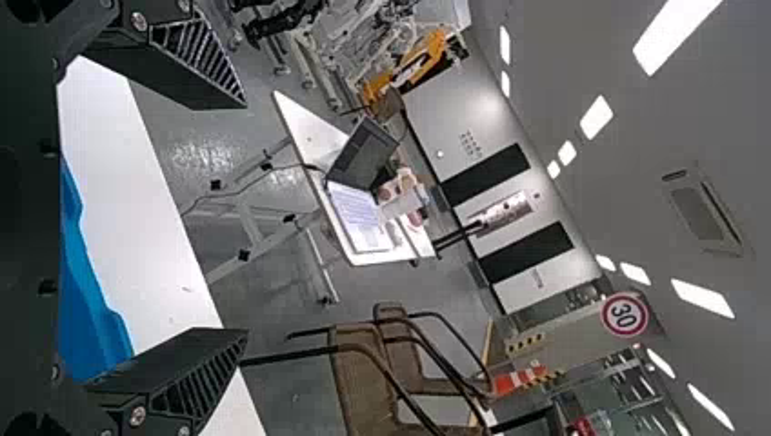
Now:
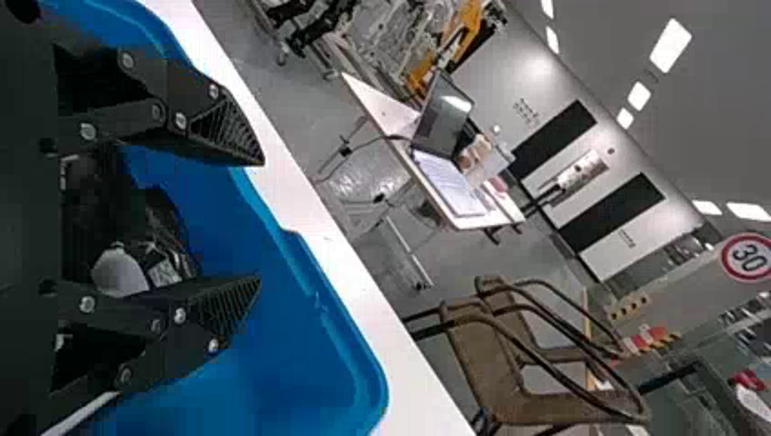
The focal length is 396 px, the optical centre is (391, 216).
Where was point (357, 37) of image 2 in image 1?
[321, 36]
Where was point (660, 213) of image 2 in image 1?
[569, 260]
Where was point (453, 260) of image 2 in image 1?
[367, 277]
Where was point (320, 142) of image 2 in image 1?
[255, 139]
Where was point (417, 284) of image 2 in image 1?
[323, 298]
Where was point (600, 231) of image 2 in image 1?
[516, 267]
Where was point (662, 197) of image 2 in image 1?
[573, 246]
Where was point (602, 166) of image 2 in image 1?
[527, 208]
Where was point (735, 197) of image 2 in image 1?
[627, 258]
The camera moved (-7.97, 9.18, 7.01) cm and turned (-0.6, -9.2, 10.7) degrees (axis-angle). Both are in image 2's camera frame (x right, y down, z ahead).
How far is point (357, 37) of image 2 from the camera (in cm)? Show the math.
Same point in image 1: (321, 36)
Lens distortion: small
Without the rotation = (321, 36) rotated by (0.6, 9.2, -10.7) degrees = (353, 45)
Parallax in y = 45 - 37 = 8 px, too small to triangulate
Estimated depth ≈ 511.5 cm
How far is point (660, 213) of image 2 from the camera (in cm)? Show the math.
Same point in image 1: (569, 260)
Lens distortion: small
Without the rotation = (569, 260) rotated by (0.6, 9.2, -10.7) degrees = (657, 217)
Parallax in y = 217 - 213 = 4 px, too small to triangulate
Estimated depth ≈ 827.5 cm
